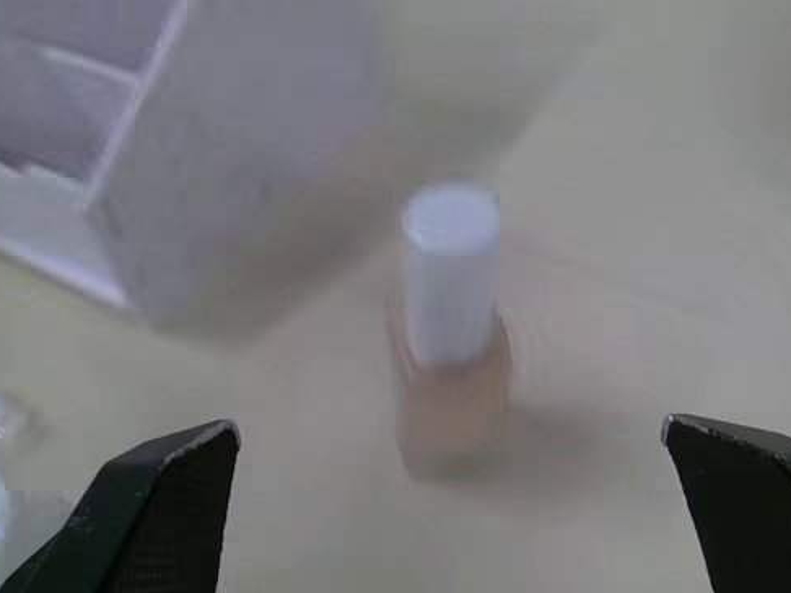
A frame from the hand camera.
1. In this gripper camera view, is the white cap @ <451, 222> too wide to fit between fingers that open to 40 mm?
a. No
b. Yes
a.
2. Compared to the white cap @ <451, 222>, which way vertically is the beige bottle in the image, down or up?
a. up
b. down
b.
